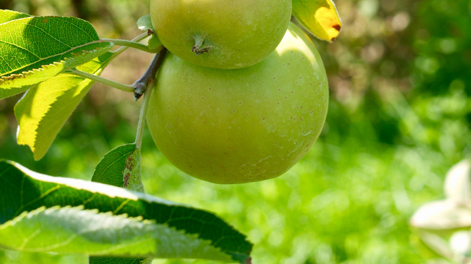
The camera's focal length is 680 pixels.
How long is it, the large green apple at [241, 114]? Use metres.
0.076 metres.
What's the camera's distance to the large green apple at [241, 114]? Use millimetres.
277 millimetres.
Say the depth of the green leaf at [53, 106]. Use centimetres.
30.5 centimetres.
